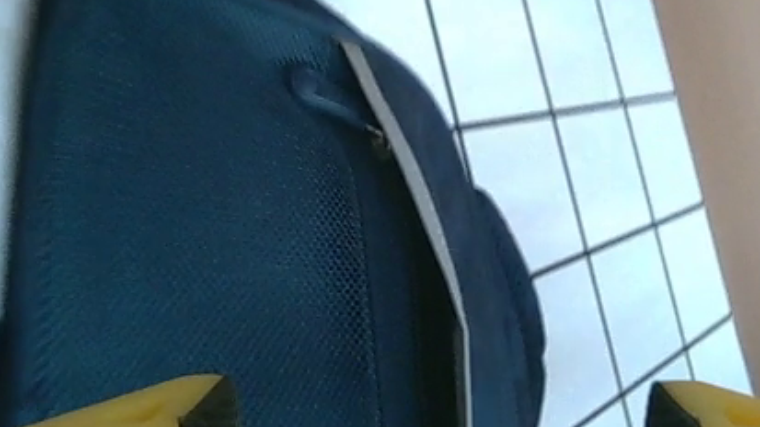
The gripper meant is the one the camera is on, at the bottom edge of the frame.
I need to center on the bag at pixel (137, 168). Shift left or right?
From what I can see, left.
